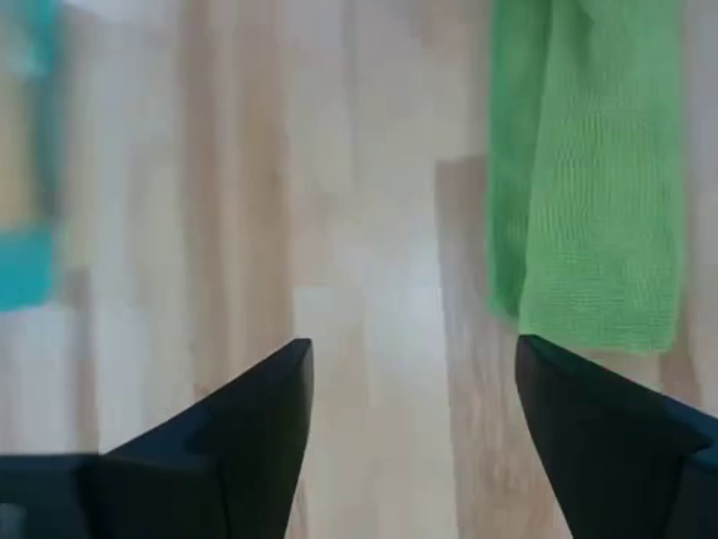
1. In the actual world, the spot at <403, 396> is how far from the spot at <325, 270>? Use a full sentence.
The 3D distance between the spot at <403, 396> and the spot at <325, 270> comes to 3 in.
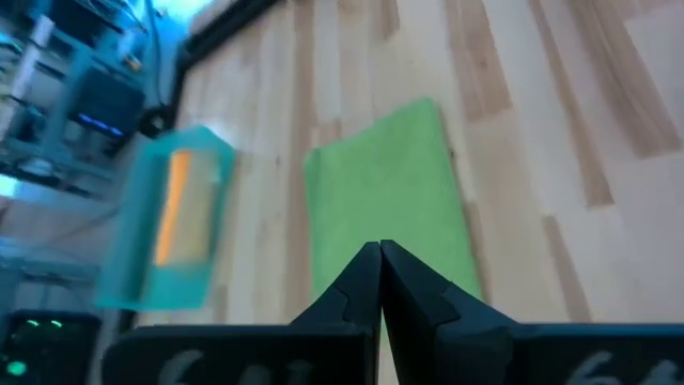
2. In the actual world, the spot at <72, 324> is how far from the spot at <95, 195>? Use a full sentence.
The 3D distance between the spot at <72, 324> and the spot at <95, 195> comes to 46 in.
